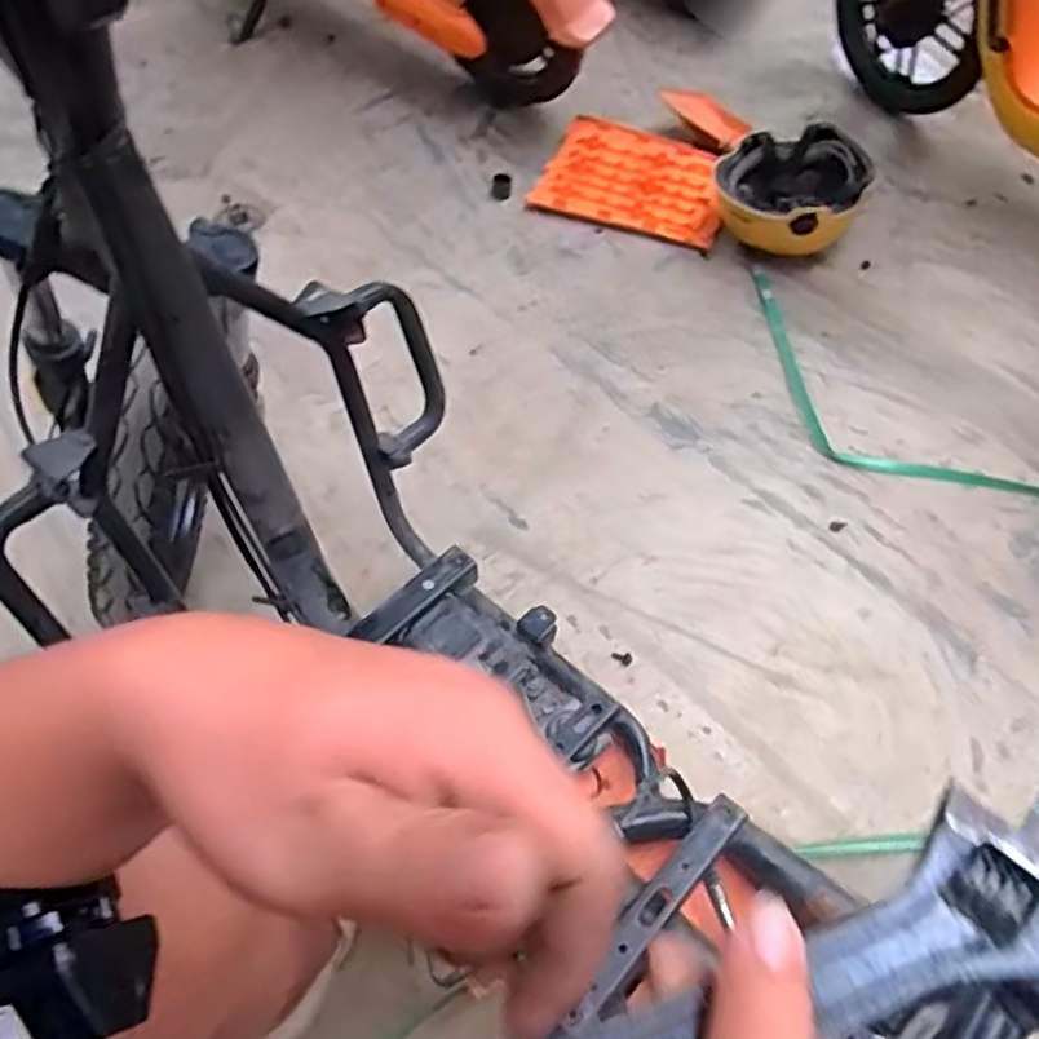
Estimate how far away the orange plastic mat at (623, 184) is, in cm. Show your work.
Edge pixels: (538, 178), (720, 223)
True span ~ 34.3 cm
Span in the image = sqrt((720 - 538)**2 + (223 - 178)**2) = 187 px
Focal length ~ 840 px
Distance from the camera = focal length * true span / span in the image = 840 * 34.3 / 187 = 154.1 cm
